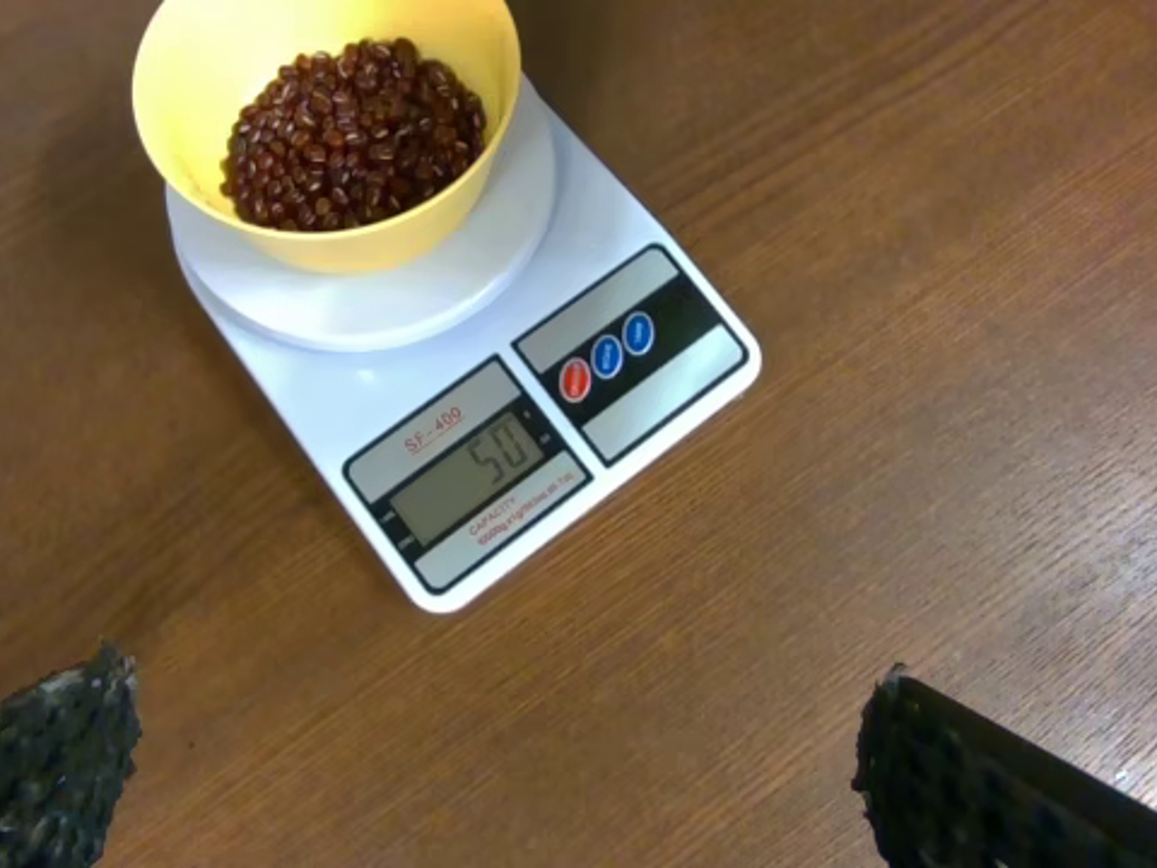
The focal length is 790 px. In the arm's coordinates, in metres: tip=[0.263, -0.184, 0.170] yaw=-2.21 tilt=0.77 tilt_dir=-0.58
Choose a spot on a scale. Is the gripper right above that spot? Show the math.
Scale: pixel (666, 362)
Where the gripper would land: (533, 700)
Offset right in the image ≈ 0.048 m
Offset up in the image ≈ 0.115 m
Image right, in the arm's axes = (cos(yaw), sin(yaw)) = (cos(-2.21), sin(-2.21)) = (-0.597, -0.803)
Image up, in the arm's axes = (-sin(yaw), cos(yaw)) = (0.803, -0.597)
Move = offset right × image right + offset up × image up = 0.048 × (-0.597, -0.803) + 0.115 × (0.803, -0.597) = (0.064, -0.107) m
New position = tip + move = (0.263, -0.184) + (0.064, -0.107) = (0.327, -0.291) m
Length of the move = √(0.064² + (-0.107)²) = 0.125 m
Lined up (within 0.02 m)? 0.125 ≥ 0.02, so no
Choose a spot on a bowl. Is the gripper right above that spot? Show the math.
Bowl: pixel (184, 177)
Where the gripper would land: (533, 700)
Offset right in the image ≈ -0.113 m
Offset up in the image ≈ 0.162 m
Image right, in the arm's axes = (cos(yaw), sin(yaw)) = (cos(-2.21), sin(-2.21)) = (-0.597, -0.803)
Image up, in the arm's axes = (-sin(yaw), cos(yaw)) = (0.803, -0.597)
Move = offset right × image right + offset up × image up = -0.113 × (-0.597, -0.803) + 0.162 × (0.803, -0.597) = (0.198, -0.006) m
New position = tip + move = (0.263, -0.184) + (0.198, -0.006) = (0.461, -0.190) m
Length of the move = √(0.198² + (-0.006)²) = 0.198 m
Lined up (within 0.02 m)? 0.198 ≥ 0.02, so no
